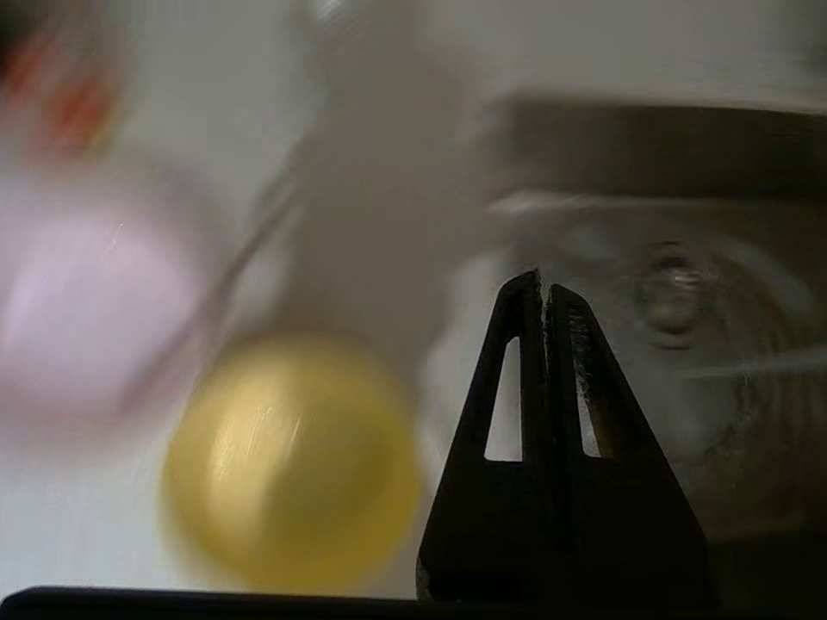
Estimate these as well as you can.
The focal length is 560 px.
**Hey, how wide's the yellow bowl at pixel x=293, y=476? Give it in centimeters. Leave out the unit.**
14.2

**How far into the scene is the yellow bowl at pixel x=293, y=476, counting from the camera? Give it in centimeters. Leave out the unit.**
31.7

